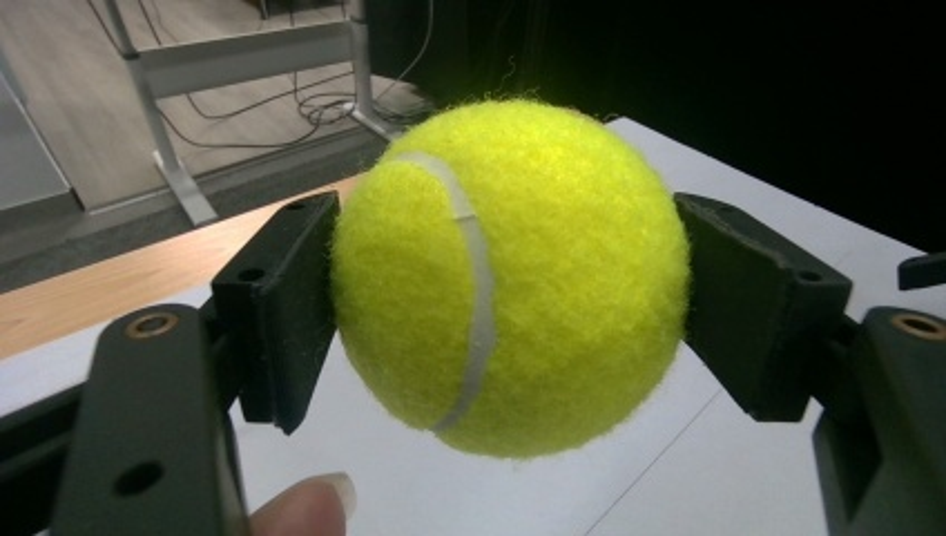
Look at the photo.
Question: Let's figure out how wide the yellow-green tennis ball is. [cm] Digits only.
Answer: 7.0

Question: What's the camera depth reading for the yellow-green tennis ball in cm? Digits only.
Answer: 8.1

